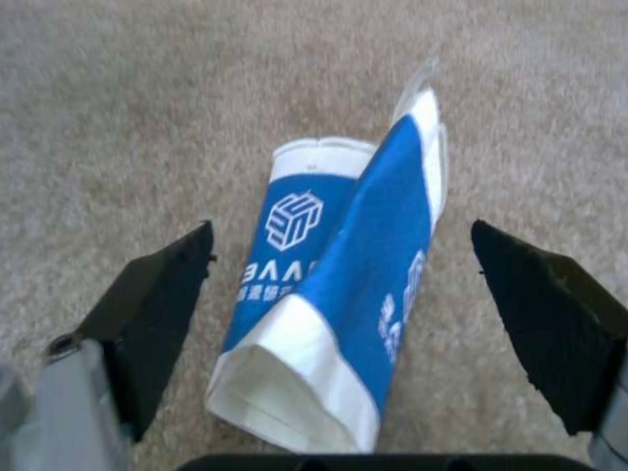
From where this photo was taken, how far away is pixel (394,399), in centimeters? 15.8 centimeters
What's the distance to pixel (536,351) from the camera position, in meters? 0.093 meters
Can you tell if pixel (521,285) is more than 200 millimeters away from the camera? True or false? False
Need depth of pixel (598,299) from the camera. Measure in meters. 0.080 meters
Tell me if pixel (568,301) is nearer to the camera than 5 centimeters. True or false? False
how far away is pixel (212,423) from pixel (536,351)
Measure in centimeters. 13.1 centimeters
